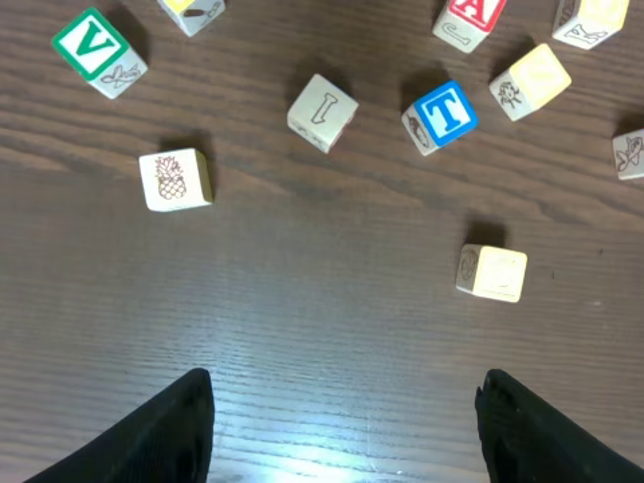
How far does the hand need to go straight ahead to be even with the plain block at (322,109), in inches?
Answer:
Looks like 7.2 in.
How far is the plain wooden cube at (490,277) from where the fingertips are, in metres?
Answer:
Around 0.186 m, I'd say.
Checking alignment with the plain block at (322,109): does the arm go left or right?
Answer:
Confirmed: left.
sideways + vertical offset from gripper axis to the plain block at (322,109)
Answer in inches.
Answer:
To line the gripper up with the plain block at (322,109) in its own frame, it should move 0.4 in to the left and 1.2 in up.
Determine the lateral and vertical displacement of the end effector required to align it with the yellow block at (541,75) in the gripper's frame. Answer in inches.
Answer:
You'd move 4.7 in to the right and 1.9 in up.
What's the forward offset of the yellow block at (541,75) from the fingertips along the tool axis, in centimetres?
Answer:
Something like 20.5 cm.
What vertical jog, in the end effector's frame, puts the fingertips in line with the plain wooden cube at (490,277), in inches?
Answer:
The gripper should go 2.4 in down.
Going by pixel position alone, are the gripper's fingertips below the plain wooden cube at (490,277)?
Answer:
Yes.
